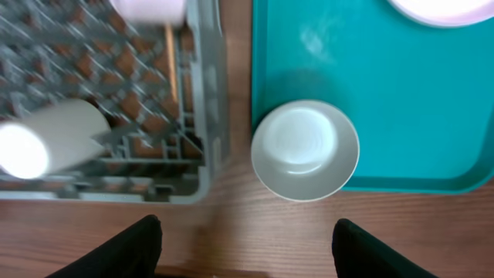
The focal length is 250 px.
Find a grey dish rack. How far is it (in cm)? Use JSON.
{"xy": [67, 49], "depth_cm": 30.1}
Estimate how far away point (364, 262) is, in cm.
7.2
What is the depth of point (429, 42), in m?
0.28
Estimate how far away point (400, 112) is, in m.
0.31
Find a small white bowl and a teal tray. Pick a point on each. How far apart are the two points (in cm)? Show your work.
Small white bowl: at (306, 149), depth ≈ 32.6 cm
Teal tray: at (402, 72), depth ≈ 29.5 cm
Gap across the image ≈ 14.2 cm
Depth gap = 32.6 - 29.5 = 3.1 cm
Straight-line distance = √(gap across the image² + depth gap²) = √(14.2² + 3.1²) = 14.5 cm
